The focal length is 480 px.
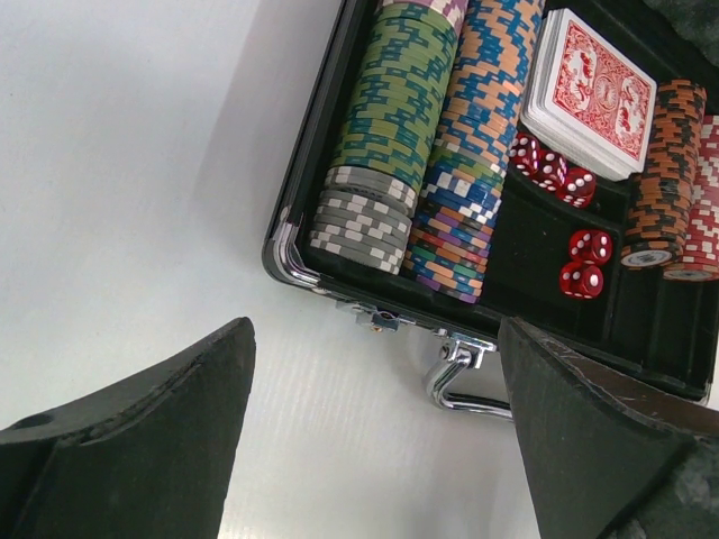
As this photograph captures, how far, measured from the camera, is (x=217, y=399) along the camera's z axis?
0.380ft

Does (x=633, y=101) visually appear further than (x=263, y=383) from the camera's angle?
Yes

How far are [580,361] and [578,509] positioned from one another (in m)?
0.03

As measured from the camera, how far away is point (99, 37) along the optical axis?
0.19m

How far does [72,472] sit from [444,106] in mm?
198

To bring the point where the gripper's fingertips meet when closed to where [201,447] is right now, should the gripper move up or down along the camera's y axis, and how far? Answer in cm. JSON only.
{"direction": "down", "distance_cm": 2.1}

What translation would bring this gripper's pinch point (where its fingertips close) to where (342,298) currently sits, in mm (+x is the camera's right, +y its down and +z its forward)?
(-12, -7, 45)

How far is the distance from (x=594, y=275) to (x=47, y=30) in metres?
0.28

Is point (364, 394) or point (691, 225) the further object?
point (691, 225)

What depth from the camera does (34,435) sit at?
0.06m

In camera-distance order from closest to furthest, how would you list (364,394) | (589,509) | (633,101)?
(589,509), (364,394), (633,101)

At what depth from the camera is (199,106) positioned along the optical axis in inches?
7.96

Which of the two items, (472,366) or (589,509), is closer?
(589,509)

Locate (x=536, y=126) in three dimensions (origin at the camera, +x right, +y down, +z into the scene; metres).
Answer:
(0.095, -0.077, 0.255)

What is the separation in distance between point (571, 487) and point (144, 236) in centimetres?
16.8

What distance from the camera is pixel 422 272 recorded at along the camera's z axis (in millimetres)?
200

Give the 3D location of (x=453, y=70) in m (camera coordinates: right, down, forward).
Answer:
(0.044, -0.092, 0.221)

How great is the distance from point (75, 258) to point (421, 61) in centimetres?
15.3

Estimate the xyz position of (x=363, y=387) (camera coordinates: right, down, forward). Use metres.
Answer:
(0.002, 0.056, 0.229)

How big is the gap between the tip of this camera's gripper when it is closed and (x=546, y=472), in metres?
0.06

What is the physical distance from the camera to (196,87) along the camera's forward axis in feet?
0.66

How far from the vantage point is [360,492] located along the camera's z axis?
0.23 meters

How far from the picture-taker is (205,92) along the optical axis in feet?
0.67

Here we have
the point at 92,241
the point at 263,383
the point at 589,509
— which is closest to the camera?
the point at 589,509

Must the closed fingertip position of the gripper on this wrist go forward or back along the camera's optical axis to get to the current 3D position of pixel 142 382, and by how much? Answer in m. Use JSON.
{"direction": "back", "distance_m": 0.053}

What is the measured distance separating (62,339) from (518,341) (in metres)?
0.16

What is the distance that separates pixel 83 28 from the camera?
0.18 meters
